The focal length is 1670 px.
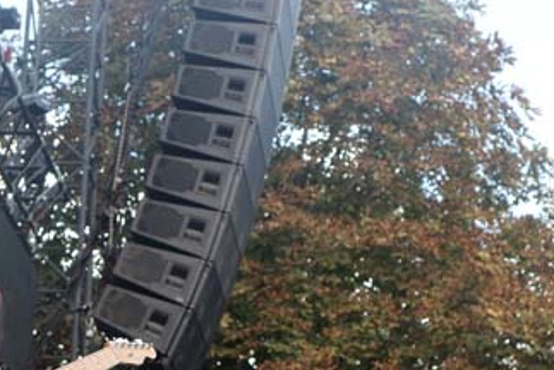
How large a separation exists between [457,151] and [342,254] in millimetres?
2318

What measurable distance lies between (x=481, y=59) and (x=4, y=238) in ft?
35.8

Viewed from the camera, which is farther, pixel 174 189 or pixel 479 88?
pixel 479 88

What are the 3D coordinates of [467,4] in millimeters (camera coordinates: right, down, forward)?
(2555, -2428, 22479)

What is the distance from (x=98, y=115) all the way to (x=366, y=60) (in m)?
6.81

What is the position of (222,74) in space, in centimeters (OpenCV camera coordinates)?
(-41, -83, 1259)

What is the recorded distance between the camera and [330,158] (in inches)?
827

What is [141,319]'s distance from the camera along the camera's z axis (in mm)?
12173

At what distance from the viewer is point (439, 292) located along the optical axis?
19316 millimetres

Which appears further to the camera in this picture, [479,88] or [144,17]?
[479,88]

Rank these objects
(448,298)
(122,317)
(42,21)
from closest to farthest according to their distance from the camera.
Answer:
(122,317)
(42,21)
(448,298)

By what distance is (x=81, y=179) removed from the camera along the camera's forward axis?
47.8ft

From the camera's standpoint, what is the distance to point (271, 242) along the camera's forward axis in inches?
776

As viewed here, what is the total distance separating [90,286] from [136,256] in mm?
2425

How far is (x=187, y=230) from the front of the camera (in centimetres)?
1232

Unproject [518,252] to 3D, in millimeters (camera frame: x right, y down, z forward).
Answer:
(2956, 828, 20471)

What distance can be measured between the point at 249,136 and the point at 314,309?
718cm

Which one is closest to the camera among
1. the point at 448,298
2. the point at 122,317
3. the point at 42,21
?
the point at 122,317

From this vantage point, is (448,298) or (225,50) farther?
(448,298)

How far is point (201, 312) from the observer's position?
12397 mm

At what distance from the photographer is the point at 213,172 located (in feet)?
40.7

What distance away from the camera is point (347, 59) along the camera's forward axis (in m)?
20.9

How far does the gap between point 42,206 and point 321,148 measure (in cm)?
727
